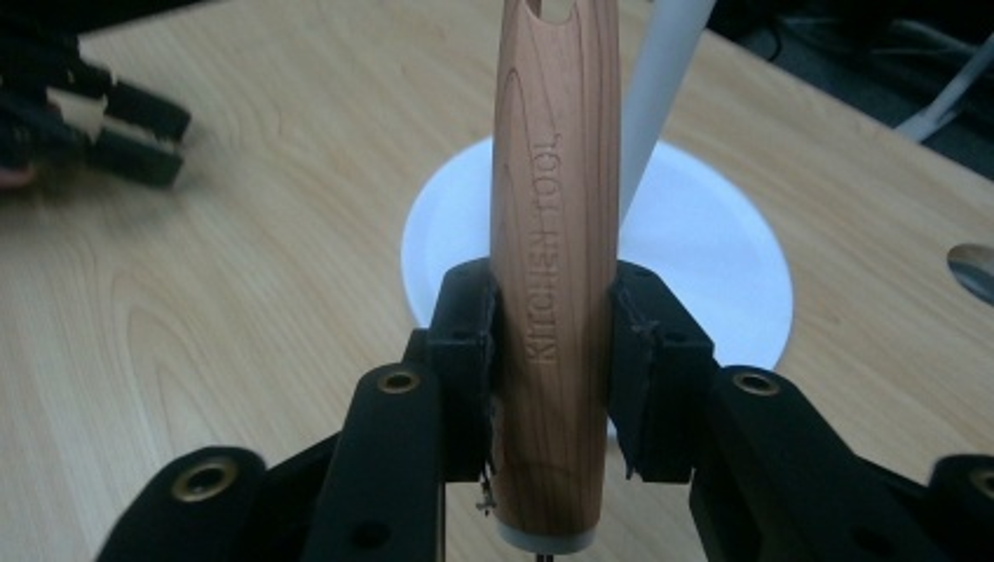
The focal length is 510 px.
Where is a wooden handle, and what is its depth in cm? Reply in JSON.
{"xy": [554, 216], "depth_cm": 8.8}
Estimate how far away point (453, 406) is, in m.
0.076
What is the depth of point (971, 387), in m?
0.250
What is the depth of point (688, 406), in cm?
7.5
